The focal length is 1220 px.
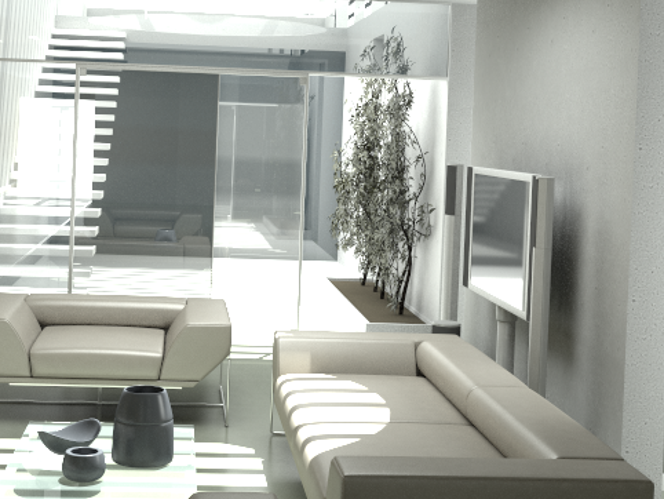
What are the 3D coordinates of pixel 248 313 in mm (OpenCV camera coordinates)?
(-648, 492, 9512)

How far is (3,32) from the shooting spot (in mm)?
9097

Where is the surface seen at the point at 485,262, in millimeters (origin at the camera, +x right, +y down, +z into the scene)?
(919, 74, 7427)

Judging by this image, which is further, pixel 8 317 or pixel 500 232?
pixel 500 232

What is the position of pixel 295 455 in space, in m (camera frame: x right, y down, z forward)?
(-0.15, 0.85, 5.12)

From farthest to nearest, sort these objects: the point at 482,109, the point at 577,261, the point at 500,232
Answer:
the point at 482,109 > the point at 500,232 > the point at 577,261

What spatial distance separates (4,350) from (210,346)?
43.9 inches

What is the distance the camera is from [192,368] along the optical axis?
22.2 feet

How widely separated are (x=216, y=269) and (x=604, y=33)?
4.21 meters

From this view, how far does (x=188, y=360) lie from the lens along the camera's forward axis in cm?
675

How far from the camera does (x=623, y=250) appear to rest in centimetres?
580

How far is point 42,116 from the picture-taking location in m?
9.20

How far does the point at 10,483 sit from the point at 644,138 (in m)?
3.17

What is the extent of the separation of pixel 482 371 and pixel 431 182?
4563 millimetres

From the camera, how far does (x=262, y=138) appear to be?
938cm

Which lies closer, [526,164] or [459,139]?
[526,164]

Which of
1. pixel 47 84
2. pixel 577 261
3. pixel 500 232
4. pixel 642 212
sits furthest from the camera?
pixel 47 84

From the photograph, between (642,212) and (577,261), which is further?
(577,261)

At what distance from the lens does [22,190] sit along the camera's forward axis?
9238mm

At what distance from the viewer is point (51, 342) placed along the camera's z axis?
6788mm

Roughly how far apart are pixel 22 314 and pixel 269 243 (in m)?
2.81

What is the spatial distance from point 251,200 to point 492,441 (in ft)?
15.7

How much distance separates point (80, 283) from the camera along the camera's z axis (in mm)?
9322
